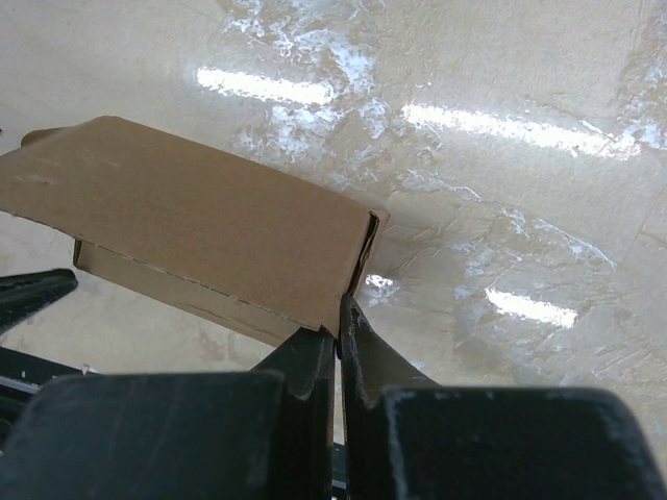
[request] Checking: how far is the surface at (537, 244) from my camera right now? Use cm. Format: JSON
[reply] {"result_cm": 22.9}
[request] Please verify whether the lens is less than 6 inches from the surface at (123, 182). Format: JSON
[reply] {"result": true}
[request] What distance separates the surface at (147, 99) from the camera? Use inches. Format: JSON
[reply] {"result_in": 10.0}
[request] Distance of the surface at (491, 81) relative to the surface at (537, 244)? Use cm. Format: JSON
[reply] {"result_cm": 9.2}
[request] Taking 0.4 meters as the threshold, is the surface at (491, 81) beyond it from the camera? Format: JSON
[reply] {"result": false}
